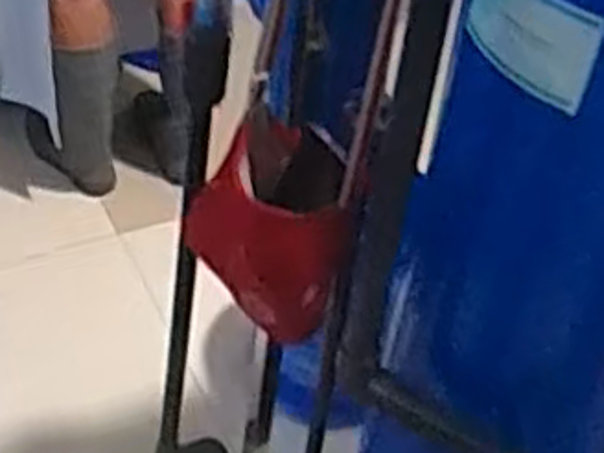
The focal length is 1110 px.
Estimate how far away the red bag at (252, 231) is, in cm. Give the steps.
Edges: (329, 151), (233, 300)
True size ≈ 18.3 cm
Apparent size = √((329 - 233)² + (300 - 151)²) = 177 px
Depth = focal length · true size / apparent size = 1110 · 18.3 / 177 = 114.8 cm
